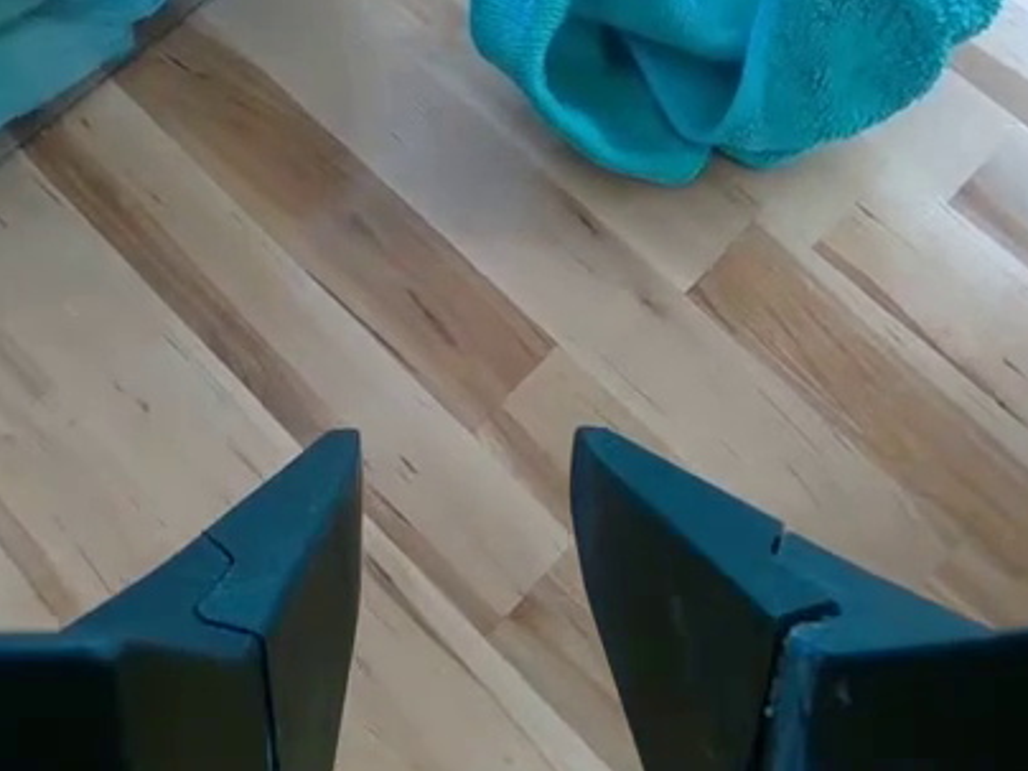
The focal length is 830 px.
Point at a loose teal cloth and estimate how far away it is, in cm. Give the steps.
Location: (729, 16)
Edge pixels: (472, 24), (991, 24)
Size in the image = 991 - 472 = 519 px
True size ≈ 15.2 cm
Distance from the camera = focal length × true size / size in the image = 830 × 15.2 / 519 = 24.3 cm
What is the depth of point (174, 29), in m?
0.328
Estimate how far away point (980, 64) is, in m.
0.305
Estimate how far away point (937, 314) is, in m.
0.285
